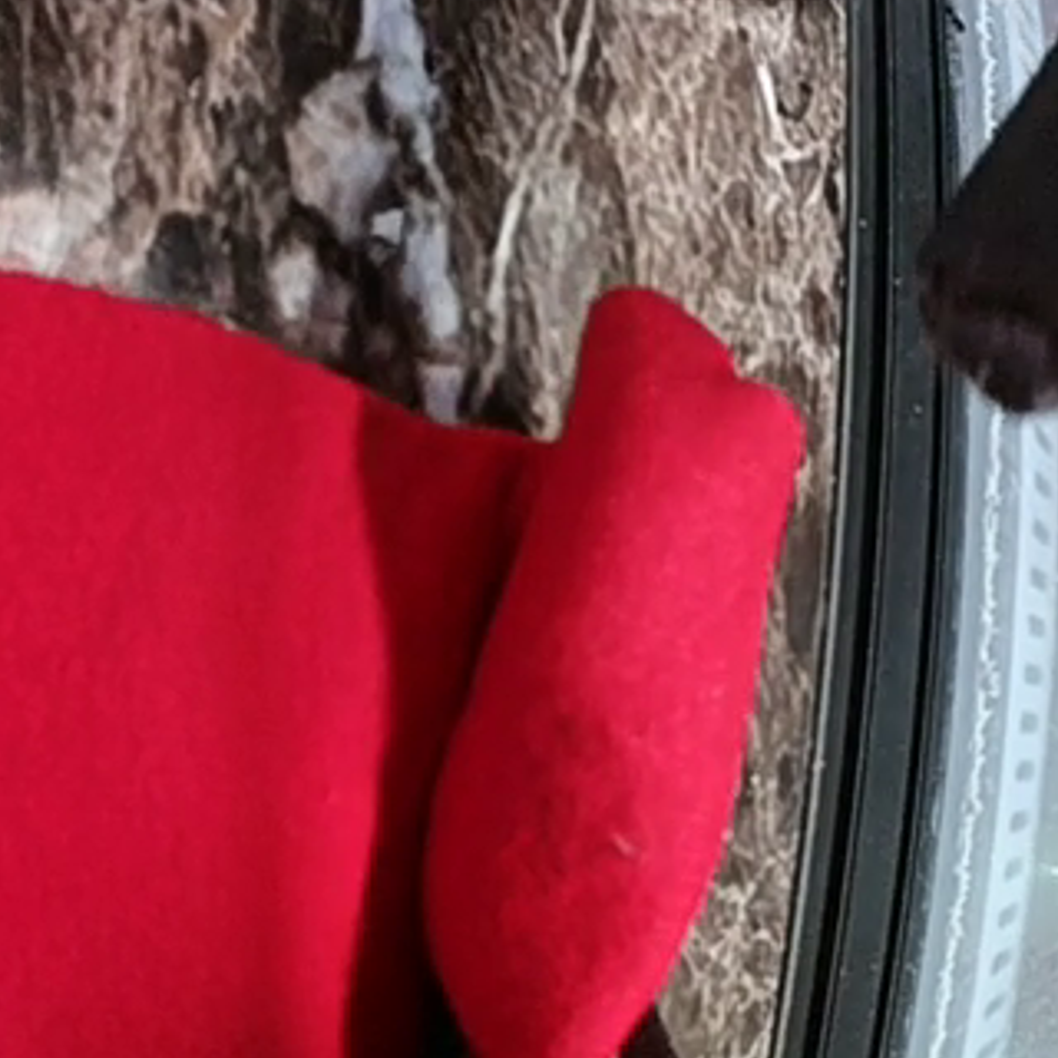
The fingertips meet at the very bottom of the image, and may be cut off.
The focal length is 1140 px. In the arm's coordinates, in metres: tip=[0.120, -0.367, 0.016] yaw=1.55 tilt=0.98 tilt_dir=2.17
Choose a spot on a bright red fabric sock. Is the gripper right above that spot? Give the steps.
Bright red fabric sock: pixel (24, 689)
Where the gripper would land: (473, 997)
Offset right in the image ≈ -0.045 m
Offset up in the image ≈ 0.035 m
Image right, in the arm's axes = (cos(yaw), sin(yaw)) = (cos(1.55), sin(1.55)) = (0.021, 1.000)
Image up, in the arm's axes = (-sin(yaw), cos(yaw)) = (-1.000, 0.021)
Move = offset right * image right + offset up * image up = -0.045 * (0.021, 1.000) + 0.035 * (-1.000, 0.021) = (-0.036, -0.044) m
Goal = tip + move = (0.120, -0.367) + (-0.036, -0.044) = (0.084, -0.411) m
Length of the move = sqrt((-0.036)^2 + (-0.044)^2) = 0.057 m
Lined up (within 0.02 m)? 0.057 >= 0.02, so no
